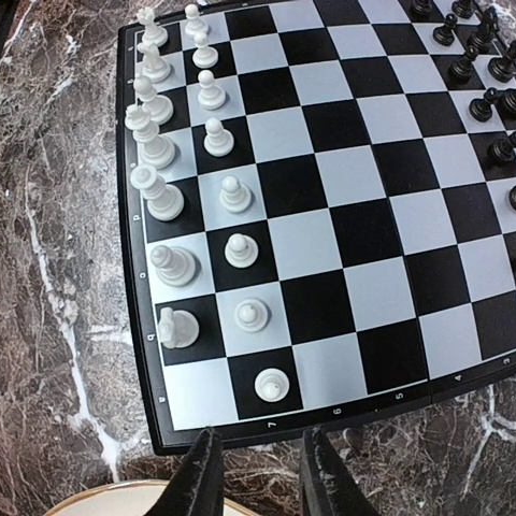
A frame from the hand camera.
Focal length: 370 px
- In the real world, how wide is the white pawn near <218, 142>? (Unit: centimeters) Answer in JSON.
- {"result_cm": 1.5}
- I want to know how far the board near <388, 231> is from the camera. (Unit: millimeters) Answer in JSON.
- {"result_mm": 179}
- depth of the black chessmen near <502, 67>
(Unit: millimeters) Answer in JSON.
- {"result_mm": 186}
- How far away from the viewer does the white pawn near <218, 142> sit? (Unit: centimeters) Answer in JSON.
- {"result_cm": 18.4}
